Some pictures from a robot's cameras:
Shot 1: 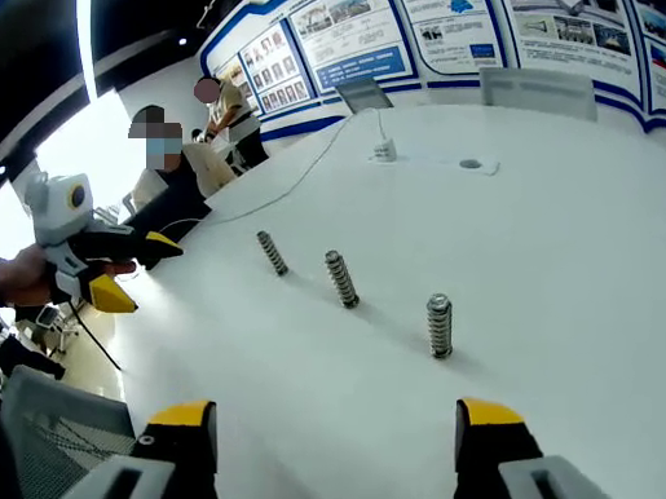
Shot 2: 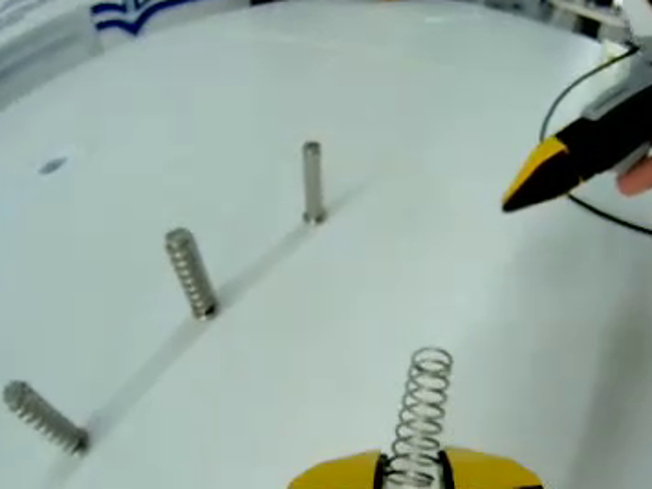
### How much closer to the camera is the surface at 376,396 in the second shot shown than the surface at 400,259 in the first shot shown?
0.100 m

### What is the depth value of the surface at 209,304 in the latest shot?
Roughly 0.213 m

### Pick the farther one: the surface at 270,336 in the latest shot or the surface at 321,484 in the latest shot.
The surface at 270,336 in the latest shot

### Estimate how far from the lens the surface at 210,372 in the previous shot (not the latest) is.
Roughly 0.232 m

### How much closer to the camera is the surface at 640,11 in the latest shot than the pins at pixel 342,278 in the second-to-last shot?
0.108 m

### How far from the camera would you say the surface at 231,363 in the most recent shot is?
Roughly 0.194 m

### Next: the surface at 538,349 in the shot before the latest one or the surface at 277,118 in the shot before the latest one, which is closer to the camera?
The surface at 538,349 in the shot before the latest one

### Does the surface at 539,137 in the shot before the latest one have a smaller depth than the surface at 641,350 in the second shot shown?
No

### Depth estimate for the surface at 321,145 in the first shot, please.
Roughly 0.793 m

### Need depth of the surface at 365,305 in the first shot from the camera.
Roughly 0.242 m

